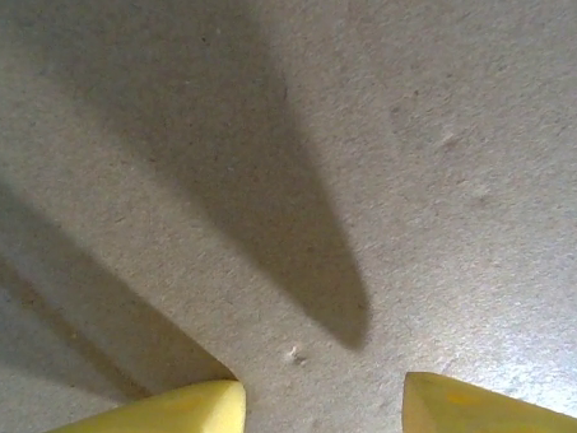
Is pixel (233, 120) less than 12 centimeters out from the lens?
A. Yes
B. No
A. Yes
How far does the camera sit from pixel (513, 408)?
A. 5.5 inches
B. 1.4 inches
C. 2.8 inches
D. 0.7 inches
C. 2.8 inches
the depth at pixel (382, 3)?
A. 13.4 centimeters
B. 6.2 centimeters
B. 6.2 centimeters
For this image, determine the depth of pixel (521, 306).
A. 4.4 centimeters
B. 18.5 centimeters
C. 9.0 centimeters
C. 9.0 centimeters
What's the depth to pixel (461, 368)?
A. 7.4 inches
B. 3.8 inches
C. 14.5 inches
B. 3.8 inches
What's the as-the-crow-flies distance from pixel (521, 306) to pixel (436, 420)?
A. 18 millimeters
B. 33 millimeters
B. 33 millimeters
